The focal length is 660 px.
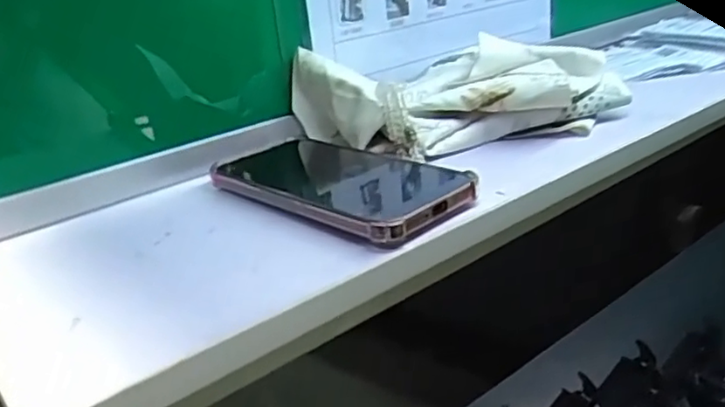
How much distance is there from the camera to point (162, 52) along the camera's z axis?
0.718 metres

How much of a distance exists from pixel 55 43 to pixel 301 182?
377mm

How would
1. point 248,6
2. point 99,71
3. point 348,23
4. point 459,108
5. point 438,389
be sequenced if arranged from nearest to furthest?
point 459,108
point 348,23
point 248,6
point 99,71
point 438,389

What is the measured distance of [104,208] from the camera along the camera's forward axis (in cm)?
41.1

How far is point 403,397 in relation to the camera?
188.1cm

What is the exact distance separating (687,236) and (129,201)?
1.388 meters

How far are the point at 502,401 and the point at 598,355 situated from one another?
0.507 feet

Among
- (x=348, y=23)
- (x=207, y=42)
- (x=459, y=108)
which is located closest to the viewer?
(x=459, y=108)

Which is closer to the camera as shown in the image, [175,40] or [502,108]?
[502,108]

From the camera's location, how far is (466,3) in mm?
613

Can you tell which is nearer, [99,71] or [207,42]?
[207,42]

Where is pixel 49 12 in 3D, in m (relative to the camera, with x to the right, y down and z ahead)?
(-0.316, -0.192, 0.665)

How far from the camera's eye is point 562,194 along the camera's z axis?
1.353 feet

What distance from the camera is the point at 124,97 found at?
80.4 cm

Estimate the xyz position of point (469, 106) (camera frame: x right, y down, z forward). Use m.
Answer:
(0.073, -0.066, 0.450)

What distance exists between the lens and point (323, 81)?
1.553 feet

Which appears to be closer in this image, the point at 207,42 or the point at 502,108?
the point at 502,108

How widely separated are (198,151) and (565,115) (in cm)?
26.4

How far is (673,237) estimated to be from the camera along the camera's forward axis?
1.488 meters

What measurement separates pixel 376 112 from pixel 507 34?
0.953 feet

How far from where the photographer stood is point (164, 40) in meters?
0.692

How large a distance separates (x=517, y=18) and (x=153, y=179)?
1.387ft

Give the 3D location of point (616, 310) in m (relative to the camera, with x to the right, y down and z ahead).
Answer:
(0.369, 0.156, 0.960)
